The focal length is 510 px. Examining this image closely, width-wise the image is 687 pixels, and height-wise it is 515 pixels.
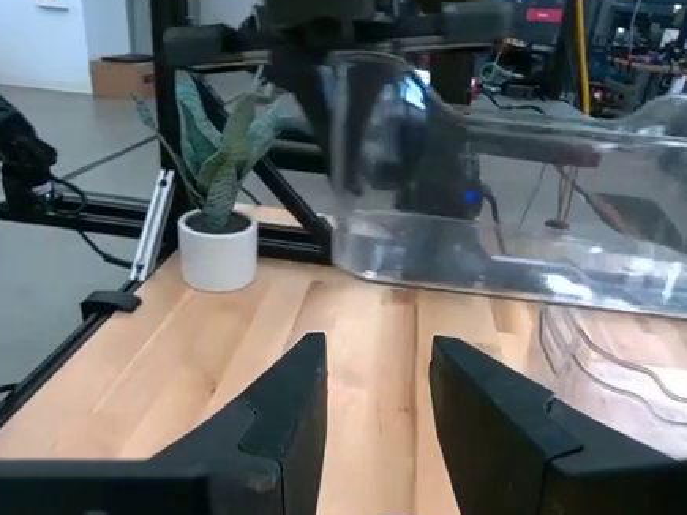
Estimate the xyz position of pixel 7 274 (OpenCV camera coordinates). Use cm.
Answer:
(-147.6, 7.3, 220.9)

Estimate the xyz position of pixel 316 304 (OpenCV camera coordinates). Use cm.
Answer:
(-3.3, 5.6, 61.9)

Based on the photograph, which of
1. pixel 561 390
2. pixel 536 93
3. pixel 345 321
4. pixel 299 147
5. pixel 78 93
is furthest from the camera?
pixel 78 93

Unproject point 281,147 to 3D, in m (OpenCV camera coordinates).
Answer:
(-0.122, -0.216, 1.013)

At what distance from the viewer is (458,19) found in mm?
255

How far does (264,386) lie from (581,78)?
4.289ft

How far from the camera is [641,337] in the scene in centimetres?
61.7

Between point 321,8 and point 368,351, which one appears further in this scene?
point 368,351

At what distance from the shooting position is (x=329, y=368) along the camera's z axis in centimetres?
51.4

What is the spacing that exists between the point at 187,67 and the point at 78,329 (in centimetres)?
36.4

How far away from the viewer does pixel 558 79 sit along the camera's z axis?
1.233 meters

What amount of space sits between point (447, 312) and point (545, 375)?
139 mm

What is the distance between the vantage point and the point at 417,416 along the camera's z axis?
0.465 m

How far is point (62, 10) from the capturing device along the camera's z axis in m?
4.631

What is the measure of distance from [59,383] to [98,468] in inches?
19.58

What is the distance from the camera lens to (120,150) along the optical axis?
12.106ft

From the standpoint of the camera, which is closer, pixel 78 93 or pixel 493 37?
pixel 493 37

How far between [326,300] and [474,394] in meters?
0.551

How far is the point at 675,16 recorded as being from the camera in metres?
4.704

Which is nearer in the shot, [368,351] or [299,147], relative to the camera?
[368,351]

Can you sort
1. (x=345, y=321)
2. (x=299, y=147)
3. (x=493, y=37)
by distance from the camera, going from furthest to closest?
(x=299, y=147) → (x=345, y=321) → (x=493, y=37)

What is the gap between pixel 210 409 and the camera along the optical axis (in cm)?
44.6

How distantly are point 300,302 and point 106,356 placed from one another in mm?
222
